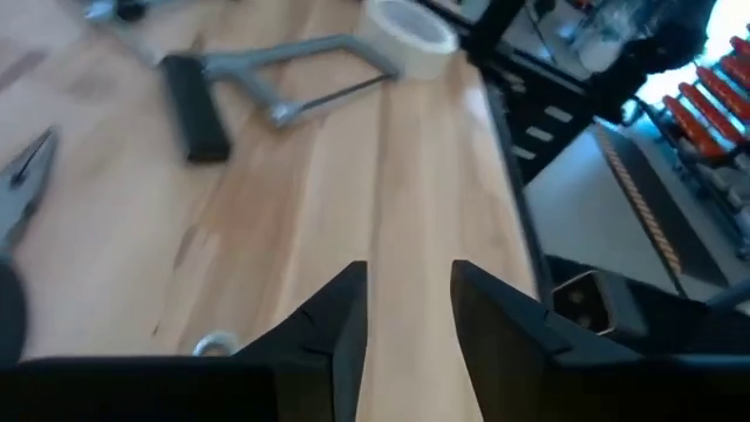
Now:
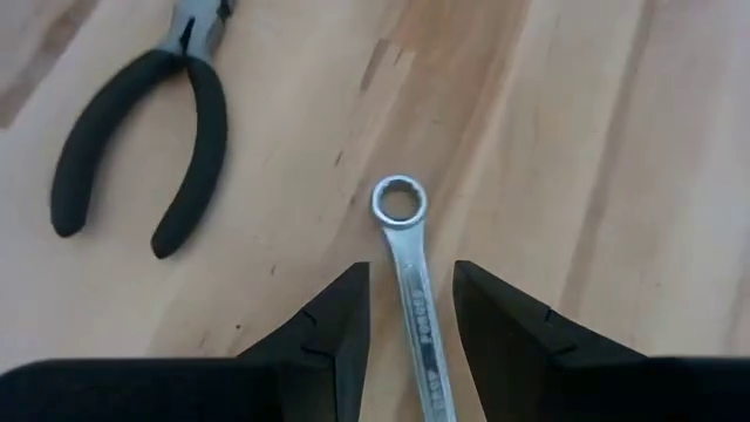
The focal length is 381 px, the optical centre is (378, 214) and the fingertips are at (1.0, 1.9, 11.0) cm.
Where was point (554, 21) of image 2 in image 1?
[321, 206]
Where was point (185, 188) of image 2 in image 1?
out of view
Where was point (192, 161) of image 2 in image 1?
out of view
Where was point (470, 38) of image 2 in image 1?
[262, 221]
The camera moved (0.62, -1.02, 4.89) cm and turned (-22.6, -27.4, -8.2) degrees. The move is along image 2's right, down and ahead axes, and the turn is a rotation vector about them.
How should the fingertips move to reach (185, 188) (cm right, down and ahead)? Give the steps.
Match in image 1: out of view, so can't triangulate
Estimated depth ≈ 13.6 cm
Right of the camera = (x - centre x) × depth / focal length = (185 - 378) × 13.6 / 381 = -6.9 cm
Down from the camera = (y - centre y) × depth / focal length = (188 - 214) × 13.6 / 381 = -0.9 cm
Offset = (right, down, depth) - fingertips = (-6.9, -0.9, 13.6) - (1.0, 1.9, 11.0) = (-7.9, -2.8, 2.6) cm
Between the fingers? no
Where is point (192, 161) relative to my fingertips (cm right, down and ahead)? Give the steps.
Match in image 1: out of view, so can't triangulate
Estimated depth ≈ 13.9 cm
Right of the camera = (x - centre x) × depth / focal length = (192 - 378) × 13.9 / 381 = -6.8 cm
Down from the camera = (y - centre y) × depth / focal length = (161 - 214) × 13.9 / 381 = -1.9 cm
Offset = (right, down, depth) - fingertips = (-6.8, -1.9, 13.9) - (1.0, 1.9, 11.0) = (-7.8, -3.8, 2.9) cm
Between the fingers? no
